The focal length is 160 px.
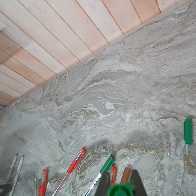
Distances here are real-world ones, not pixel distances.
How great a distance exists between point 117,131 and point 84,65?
299 millimetres

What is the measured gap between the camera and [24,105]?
775 millimetres

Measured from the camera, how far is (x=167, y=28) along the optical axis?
39.5 centimetres

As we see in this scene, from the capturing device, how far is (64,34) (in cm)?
56.1

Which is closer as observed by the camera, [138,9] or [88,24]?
[138,9]

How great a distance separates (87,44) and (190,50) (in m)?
0.368

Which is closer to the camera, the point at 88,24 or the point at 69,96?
the point at 88,24

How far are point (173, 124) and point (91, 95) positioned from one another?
0.879 ft

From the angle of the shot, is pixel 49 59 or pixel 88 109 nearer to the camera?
pixel 88 109

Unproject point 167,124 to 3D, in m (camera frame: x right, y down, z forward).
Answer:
(0.140, 0.049, 0.296)

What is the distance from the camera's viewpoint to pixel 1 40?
0.621 metres

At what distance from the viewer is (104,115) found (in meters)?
0.421

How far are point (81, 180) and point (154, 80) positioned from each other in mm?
284

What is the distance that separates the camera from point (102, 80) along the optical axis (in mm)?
484

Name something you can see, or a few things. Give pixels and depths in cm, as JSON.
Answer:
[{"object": "green-capped marker", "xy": [90, 189], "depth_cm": 35.0}, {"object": "loose green cap", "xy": [188, 131], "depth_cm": 25.6}]

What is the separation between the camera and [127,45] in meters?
0.474

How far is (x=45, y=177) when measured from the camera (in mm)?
464

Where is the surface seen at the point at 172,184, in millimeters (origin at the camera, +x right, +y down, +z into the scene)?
(127, 136, 252)
